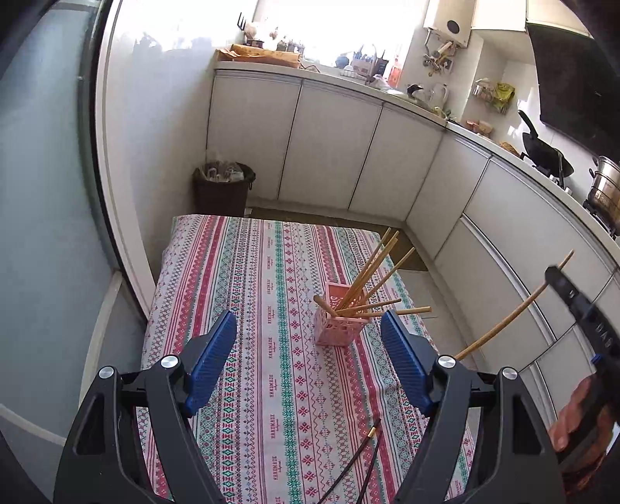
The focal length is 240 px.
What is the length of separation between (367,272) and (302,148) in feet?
2.871

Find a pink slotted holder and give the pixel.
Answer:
(336, 319)

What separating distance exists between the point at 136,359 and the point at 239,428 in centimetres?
21.1

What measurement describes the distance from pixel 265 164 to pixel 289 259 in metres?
0.718

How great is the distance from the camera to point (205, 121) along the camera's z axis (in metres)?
0.876

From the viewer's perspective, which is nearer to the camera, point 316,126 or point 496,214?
point 496,214

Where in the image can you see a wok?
(543,151)

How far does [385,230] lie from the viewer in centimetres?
142.9

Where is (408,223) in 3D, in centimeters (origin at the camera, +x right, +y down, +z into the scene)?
(61.5, -18.7, 140.1)

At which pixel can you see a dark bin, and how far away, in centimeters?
(223,190), 89.2 centimeters

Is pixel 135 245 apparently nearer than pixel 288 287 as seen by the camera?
Yes

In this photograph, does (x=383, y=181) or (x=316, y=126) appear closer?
(x=316, y=126)

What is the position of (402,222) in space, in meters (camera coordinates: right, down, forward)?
(0.589, -0.196, 1.443)

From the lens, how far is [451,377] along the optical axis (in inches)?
2.50

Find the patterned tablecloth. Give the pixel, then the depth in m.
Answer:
[248,279], 0.496 m

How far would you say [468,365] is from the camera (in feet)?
2.531

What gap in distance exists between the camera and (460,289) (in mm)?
934

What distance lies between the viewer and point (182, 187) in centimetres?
78.8

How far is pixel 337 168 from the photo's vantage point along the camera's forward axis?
115.8 cm

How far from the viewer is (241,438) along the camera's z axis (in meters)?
0.259

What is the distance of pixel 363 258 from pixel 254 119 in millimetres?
800
